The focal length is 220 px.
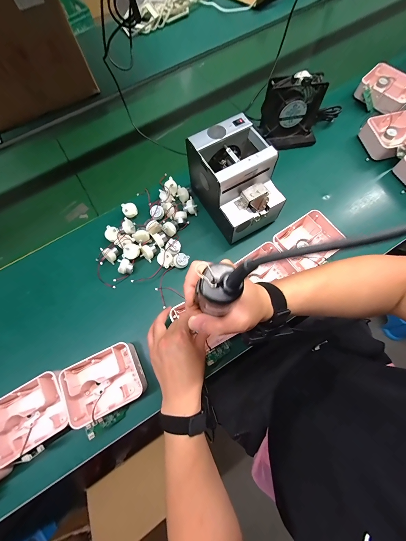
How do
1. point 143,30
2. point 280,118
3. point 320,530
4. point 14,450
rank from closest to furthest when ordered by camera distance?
point 320,530 < point 14,450 < point 280,118 < point 143,30

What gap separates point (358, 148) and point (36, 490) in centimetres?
98.4

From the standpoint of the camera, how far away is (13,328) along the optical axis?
473 millimetres

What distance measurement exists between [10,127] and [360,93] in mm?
995

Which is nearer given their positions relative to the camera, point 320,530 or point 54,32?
point 320,530

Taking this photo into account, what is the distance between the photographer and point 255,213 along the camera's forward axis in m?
0.433

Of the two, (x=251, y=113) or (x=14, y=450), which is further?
(x=251, y=113)

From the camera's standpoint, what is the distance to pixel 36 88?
2.039 ft

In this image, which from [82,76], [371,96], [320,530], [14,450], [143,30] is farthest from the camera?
[143,30]

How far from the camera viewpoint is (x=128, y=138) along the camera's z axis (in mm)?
679

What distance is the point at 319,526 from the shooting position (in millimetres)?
208

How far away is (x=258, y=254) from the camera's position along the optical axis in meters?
0.464

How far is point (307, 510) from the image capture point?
23.3cm

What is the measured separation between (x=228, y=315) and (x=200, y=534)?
0.272 metres

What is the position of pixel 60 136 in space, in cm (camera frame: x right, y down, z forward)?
(-42.4, -39.8, 65.7)

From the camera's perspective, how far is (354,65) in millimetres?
803

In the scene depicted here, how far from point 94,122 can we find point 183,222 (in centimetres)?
50.1

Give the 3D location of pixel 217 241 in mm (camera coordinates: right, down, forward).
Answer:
(32, -65, 503)

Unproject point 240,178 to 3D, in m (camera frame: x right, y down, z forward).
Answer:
(0.067, -0.164, 0.396)

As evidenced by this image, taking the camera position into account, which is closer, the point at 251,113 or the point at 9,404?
the point at 9,404

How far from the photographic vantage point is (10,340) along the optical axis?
0.465m

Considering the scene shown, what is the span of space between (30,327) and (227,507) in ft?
1.628

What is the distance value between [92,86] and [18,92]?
19.6cm
